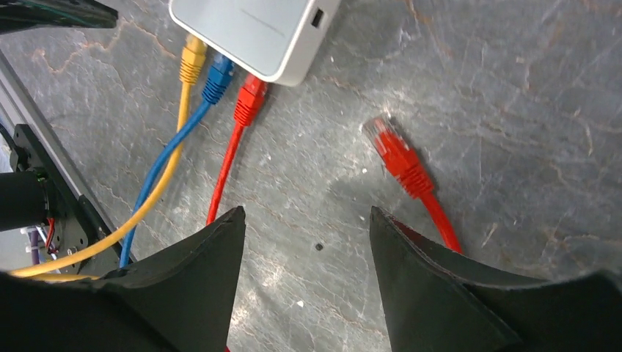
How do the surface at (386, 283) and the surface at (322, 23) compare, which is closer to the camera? The surface at (386, 283).
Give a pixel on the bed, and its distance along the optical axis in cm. Not in the image.
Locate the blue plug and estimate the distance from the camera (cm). (218, 79), 19.6 centimeters
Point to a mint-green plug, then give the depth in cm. Not in view.
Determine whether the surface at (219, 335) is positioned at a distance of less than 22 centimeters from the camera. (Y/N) Y.
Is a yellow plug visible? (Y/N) Y.
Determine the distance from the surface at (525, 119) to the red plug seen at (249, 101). 13.9 centimeters.
